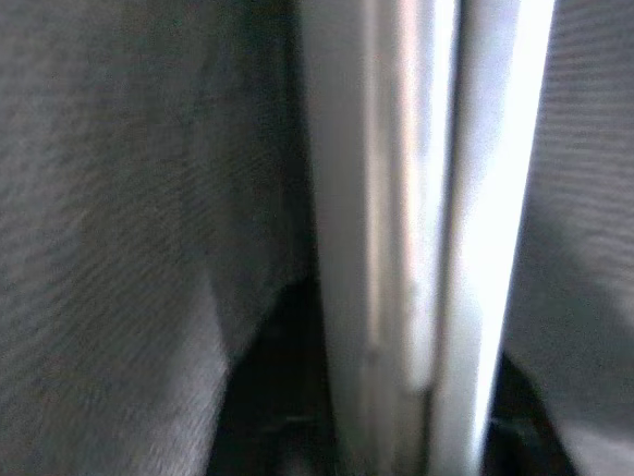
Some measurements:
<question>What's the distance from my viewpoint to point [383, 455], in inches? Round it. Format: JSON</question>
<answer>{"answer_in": 2}</answer>
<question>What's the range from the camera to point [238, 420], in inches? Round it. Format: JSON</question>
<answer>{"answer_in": 2}</answer>
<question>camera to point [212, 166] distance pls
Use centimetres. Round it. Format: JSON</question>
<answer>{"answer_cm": 7}</answer>
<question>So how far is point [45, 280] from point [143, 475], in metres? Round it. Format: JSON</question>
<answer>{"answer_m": 0.04}</answer>
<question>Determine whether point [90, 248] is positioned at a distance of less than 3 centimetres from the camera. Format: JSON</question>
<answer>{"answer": false}</answer>
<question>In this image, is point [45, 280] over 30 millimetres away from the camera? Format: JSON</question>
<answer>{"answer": true}</answer>
